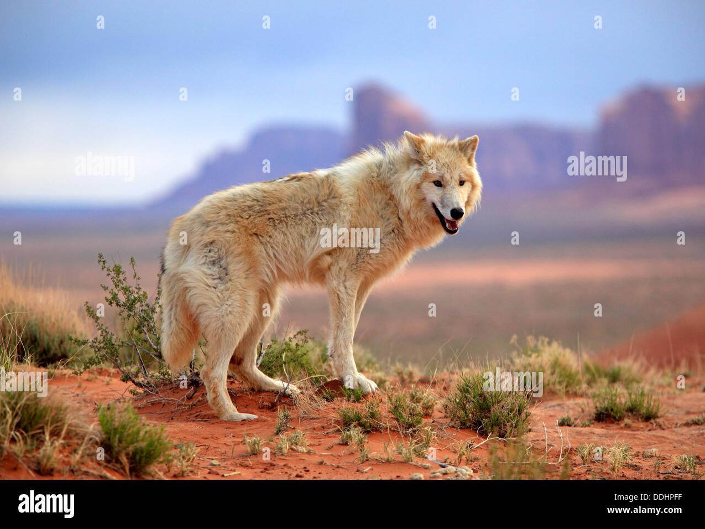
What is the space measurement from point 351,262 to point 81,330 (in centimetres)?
608

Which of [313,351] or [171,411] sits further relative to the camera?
[313,351]

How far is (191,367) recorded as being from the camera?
293 inches

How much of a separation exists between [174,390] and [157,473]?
3.22 meters

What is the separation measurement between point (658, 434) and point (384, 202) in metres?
4.82

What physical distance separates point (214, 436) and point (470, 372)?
10.7 feet

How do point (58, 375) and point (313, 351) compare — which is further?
point (313, 351)

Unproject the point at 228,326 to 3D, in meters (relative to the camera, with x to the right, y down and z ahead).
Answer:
(-1.42, 0.71, 6.29)

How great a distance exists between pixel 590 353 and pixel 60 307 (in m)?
11.5

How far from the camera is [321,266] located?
710cm

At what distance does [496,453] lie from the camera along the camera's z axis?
5120 millimetres

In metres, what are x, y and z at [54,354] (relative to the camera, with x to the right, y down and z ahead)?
(-5.20, 1.58, 9.63)

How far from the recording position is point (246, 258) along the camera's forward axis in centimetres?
653

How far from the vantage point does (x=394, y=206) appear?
740cm

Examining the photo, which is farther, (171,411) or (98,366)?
(98,366)

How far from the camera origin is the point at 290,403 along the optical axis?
7075 mm

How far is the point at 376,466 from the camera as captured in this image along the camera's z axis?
5103 millimetres

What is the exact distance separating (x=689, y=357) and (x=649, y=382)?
14.8 feet

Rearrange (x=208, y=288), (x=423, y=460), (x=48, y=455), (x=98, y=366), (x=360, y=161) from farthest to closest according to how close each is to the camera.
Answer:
(x=98, y=366), (x=360, y=161), (x=208, y=288), (x=423, y=460), (x=48, y=455)

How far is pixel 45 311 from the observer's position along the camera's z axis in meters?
9.92

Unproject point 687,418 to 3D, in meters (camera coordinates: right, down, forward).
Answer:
(5.15, 2.37, 8.53)

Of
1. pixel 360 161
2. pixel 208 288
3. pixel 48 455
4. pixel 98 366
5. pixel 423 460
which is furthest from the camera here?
pixel 98 366

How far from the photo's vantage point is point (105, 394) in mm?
7594
